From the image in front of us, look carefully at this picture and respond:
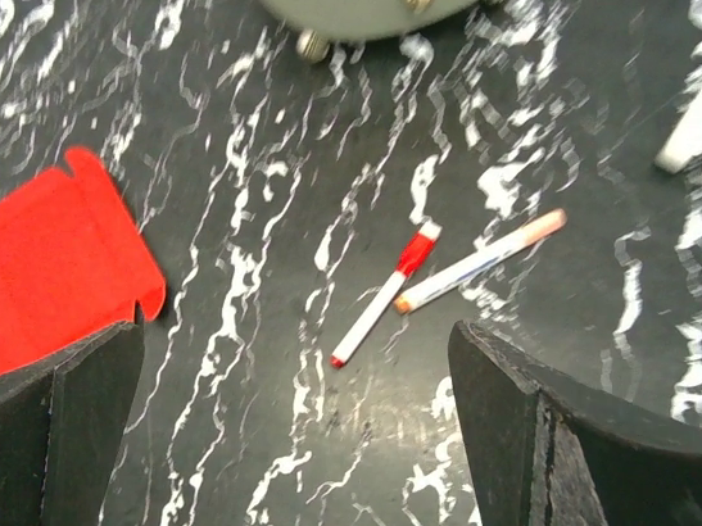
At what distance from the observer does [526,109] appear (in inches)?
16.37

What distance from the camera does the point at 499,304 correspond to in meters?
0.362

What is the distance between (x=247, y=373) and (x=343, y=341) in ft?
0.216

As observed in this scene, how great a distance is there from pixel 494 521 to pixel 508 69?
0.386 metres

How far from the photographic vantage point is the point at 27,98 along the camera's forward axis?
45.9 cm

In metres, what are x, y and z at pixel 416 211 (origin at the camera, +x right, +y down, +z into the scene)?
(0.045, -0.036, 0.391)

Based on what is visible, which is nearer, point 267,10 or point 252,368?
point 252,368

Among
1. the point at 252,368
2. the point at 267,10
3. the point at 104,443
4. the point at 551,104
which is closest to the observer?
the point at 104,443

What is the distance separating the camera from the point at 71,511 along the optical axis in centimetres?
10.3

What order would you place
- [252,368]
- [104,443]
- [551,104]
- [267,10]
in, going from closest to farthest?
[104,443] < [252,368] < [551,104] < [267,10]

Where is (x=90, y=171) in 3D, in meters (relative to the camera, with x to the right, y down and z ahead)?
(-0.202, -0.071, 0.420)

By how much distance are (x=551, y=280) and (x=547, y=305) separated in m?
0.018

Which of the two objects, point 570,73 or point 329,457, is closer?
point 329,457

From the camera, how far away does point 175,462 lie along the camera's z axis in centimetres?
33.7

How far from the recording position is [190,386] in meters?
0.355

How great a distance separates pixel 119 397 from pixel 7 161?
39.6cm

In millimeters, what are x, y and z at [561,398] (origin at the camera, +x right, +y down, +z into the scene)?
(34, 22, 91)

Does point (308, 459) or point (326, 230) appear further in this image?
point (326, 230)

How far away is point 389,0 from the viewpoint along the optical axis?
1.298 ft

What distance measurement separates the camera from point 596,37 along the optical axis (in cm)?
43.6

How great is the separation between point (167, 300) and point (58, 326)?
0.078m

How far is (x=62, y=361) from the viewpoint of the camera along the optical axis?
10.8cm
